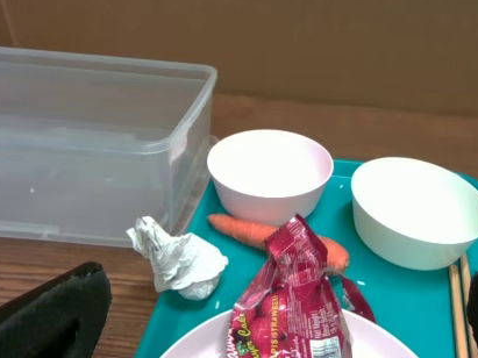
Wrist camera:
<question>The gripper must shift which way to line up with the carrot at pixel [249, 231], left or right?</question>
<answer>left</answer>
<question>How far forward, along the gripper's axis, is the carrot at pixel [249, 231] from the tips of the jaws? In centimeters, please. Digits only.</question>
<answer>18.4</answer>
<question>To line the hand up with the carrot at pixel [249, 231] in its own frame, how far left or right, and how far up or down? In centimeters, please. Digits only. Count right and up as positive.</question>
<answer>-3.4, -12.9</answer>
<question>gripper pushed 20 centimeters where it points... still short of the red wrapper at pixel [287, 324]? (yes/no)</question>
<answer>no</answer>
